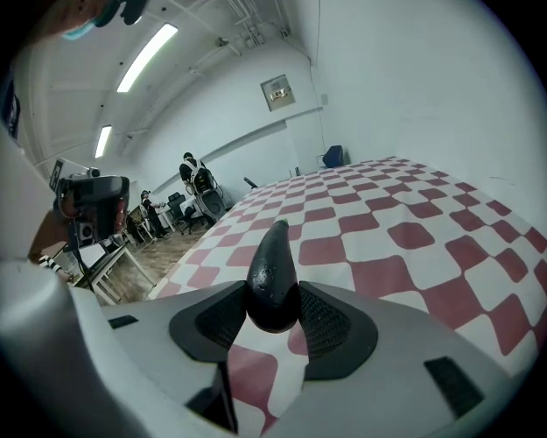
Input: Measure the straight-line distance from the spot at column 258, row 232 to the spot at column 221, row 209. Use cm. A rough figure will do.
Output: 180cm
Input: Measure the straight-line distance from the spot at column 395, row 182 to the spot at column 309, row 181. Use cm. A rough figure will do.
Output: 38cm
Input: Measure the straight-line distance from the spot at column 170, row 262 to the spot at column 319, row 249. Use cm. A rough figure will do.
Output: 248cm
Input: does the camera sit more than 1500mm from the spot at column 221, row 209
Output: yes
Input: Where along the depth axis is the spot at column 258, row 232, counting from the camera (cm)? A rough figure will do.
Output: 37cm
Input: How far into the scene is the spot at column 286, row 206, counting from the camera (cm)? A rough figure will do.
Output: 46cm
